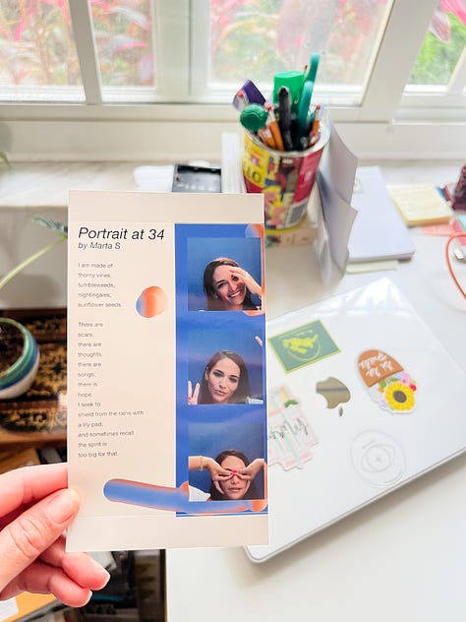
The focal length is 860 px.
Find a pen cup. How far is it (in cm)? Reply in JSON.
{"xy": [281, 178], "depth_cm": 108.8}
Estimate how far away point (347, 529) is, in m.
1.001
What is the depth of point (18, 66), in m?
1.215
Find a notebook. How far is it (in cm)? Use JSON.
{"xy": [377, 220], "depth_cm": 123.6}
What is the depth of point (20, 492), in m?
0.911
